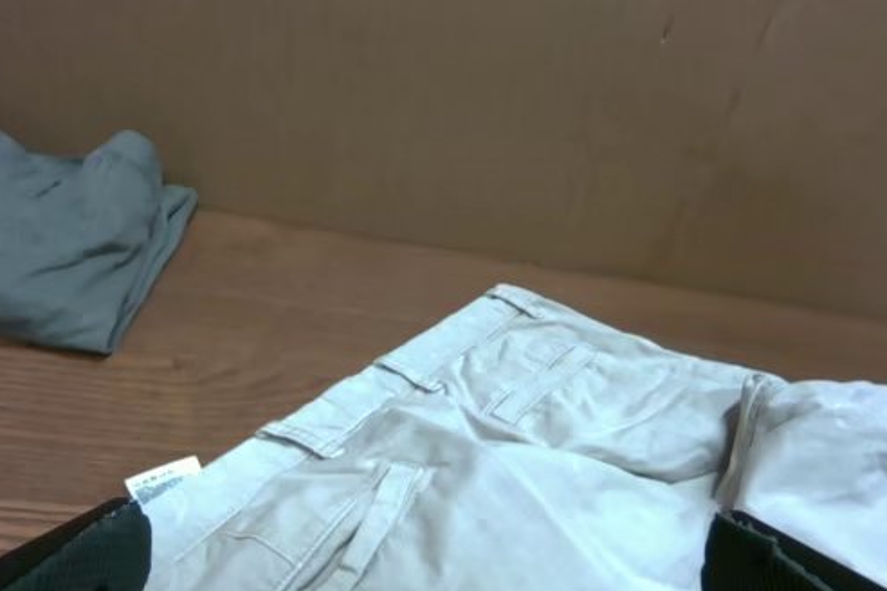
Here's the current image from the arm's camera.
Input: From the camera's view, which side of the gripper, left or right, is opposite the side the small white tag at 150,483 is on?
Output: Right.
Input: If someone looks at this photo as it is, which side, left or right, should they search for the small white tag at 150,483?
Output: Left.
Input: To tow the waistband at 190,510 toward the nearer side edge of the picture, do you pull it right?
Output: No.
